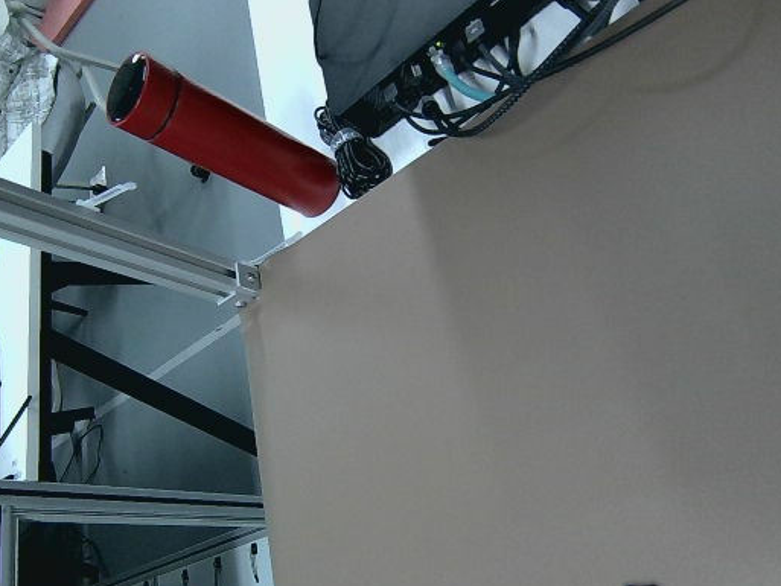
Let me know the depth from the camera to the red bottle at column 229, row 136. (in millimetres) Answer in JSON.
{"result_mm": 615}
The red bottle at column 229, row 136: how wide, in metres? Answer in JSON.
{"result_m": 0.063}
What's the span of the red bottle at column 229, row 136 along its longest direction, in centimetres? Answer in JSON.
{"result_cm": 22.8}
